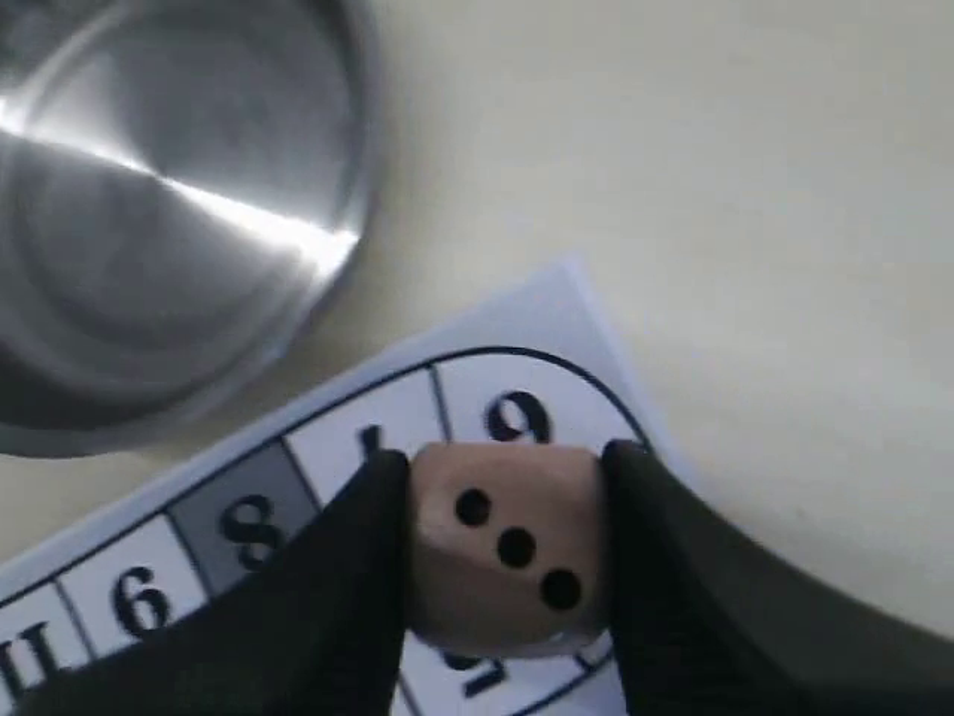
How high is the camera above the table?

236 mm.

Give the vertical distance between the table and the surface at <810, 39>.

0 mm.

